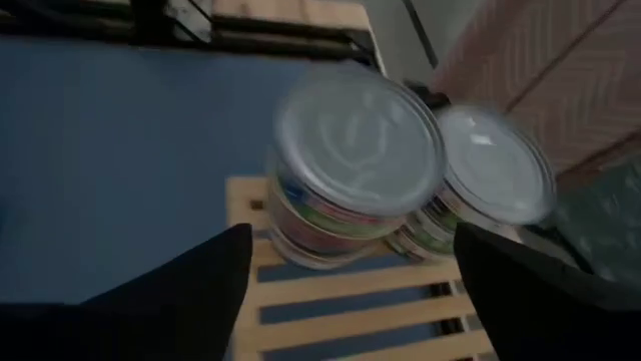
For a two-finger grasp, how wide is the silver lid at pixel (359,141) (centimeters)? 9 centimeters
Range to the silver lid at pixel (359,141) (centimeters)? 16 centimeters
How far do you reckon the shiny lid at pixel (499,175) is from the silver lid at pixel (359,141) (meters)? 0.09 meters
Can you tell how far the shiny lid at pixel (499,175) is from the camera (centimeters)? 19 centimeters
